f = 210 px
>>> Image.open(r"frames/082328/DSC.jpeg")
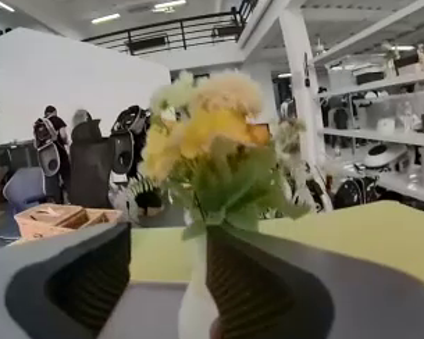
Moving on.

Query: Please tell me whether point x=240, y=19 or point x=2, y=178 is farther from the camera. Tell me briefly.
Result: Measured from the camera, the farther of point x=240, y=19 and point x=2, y=178 is point x=240, y=19.
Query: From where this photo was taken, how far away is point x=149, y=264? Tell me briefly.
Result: The estimated depth of point x=149, y=264 from the camera is 0.46 m.
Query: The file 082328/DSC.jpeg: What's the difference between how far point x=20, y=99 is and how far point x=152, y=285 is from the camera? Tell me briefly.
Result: The difference in camera distance, point x=20, y=99 minus point x=152, y=285, is 2.15 m.
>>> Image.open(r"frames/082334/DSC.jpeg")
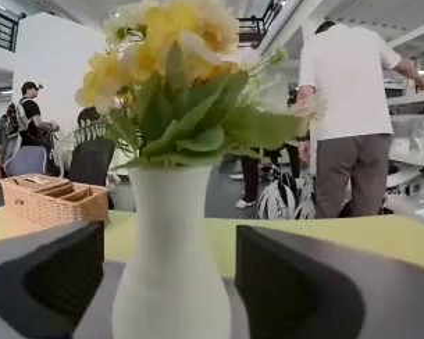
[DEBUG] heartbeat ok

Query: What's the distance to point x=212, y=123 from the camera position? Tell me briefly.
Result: Point x=212, y=123 appears at a camera distance of 0.11 m.
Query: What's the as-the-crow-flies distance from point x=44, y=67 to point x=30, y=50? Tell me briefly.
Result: The direct distance between point x=44, y=67 and point x=30, y=50 works out to 0.62 m.
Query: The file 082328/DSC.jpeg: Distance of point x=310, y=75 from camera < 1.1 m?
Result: nope
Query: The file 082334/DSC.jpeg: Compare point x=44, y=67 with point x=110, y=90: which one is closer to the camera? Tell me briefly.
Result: Of point x=44, y=67 and point x=110, y=90, the one in front from the camera's view is point x=110, y=90.
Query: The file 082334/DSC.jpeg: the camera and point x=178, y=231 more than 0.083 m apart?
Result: yep
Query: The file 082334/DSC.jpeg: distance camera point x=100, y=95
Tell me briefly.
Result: The estimated depth of point x=100, y=95 from the camera is 0.09 m.
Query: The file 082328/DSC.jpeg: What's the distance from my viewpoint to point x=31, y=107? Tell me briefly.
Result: Point x=31, y=107 appears at a camera distance of 2.59 m.
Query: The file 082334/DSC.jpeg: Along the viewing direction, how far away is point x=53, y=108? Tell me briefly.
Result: Point x=53, y=108 appears at a camera distance of 2.72 m.
